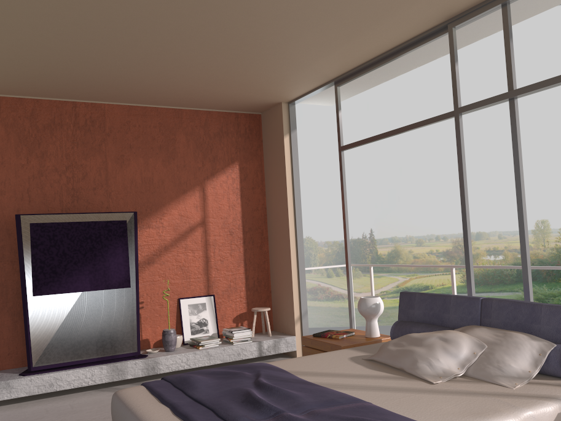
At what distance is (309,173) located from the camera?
23834 mm

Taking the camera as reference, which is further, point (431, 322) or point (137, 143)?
point (137, 143)

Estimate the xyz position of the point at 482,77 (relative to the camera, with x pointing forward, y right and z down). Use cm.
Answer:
(2264, 838, -552)

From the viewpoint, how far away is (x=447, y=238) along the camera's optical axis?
2260 centimetres

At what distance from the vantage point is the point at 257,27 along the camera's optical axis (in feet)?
14.5

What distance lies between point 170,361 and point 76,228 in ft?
5.67

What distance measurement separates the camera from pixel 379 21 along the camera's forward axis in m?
4.44

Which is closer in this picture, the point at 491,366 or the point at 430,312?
the point at 491,366

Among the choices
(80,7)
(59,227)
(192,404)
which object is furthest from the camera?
(59,227)

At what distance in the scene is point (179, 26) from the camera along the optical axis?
14.1 feet

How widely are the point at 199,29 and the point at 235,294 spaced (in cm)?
357

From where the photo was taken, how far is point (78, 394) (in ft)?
18.0

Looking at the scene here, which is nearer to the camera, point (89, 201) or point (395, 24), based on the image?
point (395, 24)

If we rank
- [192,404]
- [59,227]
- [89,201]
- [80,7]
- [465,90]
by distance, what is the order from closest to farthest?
[192,404], [80,7], [59,227], [89,201], [465,90]

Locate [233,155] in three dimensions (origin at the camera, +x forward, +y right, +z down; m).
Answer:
(7.06, -0.60, -0.71)

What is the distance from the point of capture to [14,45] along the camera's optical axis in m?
4.50

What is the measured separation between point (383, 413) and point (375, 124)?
71.0ft

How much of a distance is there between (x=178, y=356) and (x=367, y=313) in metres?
2.38

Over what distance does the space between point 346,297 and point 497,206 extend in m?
7.25

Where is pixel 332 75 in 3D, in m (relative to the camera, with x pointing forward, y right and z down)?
(5.81, 0.55, -1.44)

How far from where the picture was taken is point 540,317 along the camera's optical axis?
3.32 meters

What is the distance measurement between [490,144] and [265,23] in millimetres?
20155

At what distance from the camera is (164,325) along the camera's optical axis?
21.2ft
